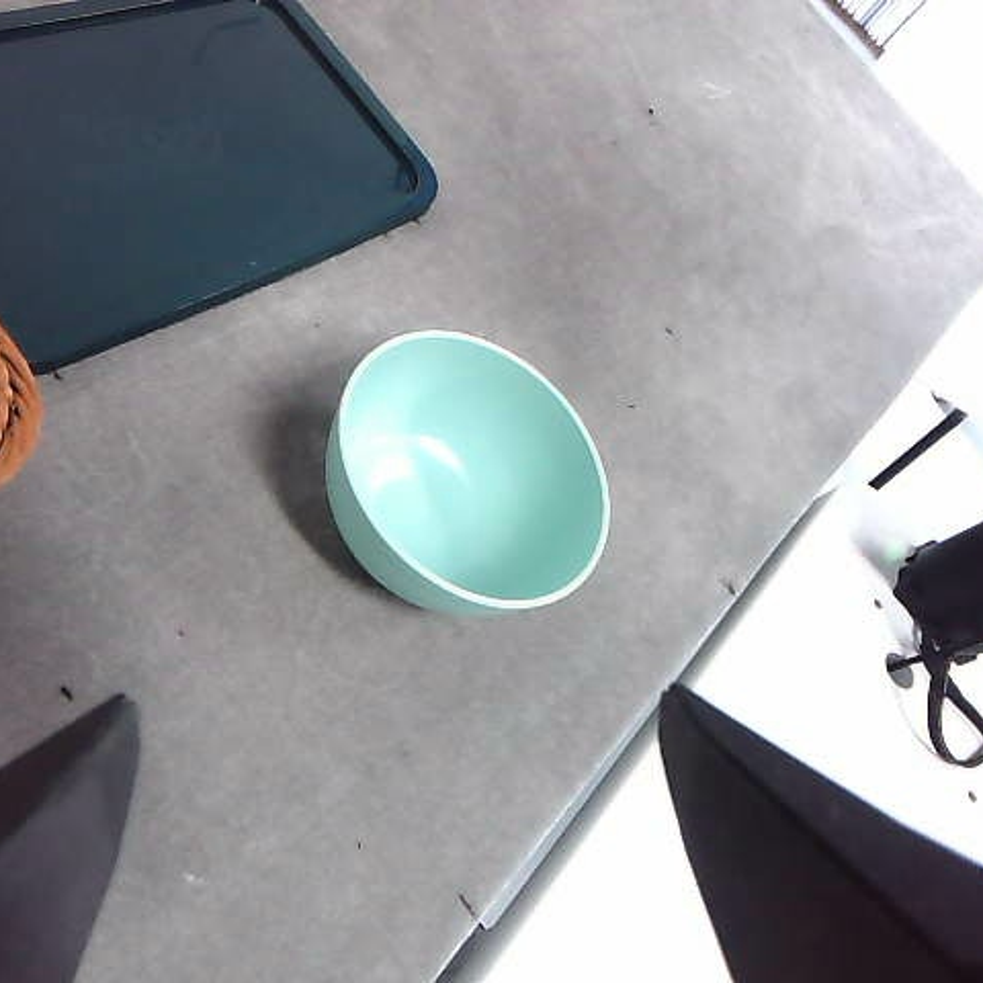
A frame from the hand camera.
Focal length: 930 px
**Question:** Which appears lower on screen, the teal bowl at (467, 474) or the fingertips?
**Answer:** the fingertips

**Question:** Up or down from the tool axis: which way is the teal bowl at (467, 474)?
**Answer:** down

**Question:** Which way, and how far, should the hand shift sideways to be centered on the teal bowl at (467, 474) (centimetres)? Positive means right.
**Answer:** 2.8

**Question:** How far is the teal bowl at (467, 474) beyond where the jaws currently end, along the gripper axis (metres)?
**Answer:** 0.289

